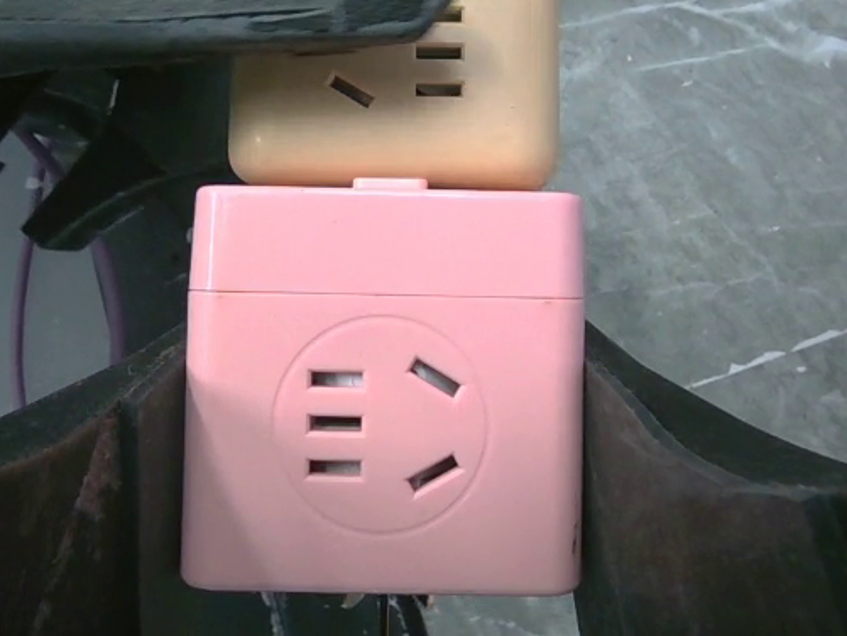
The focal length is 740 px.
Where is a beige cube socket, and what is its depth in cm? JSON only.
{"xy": [431, 110], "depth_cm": 11.9}
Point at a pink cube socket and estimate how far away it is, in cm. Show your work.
Position in the image: (386, 352)
Edge pixels: (380, 593), (388, 182)
Size in the image = √((388 − 380)² + (593 − 182)²) = 411 px
Real size ≈ 6.0 cm
Depth = focal length × real size / size in the image = 740 × 6.0 / 411 = 10.8 cm
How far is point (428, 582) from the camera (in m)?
0.10
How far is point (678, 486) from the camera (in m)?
0.07
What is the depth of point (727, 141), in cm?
32.5
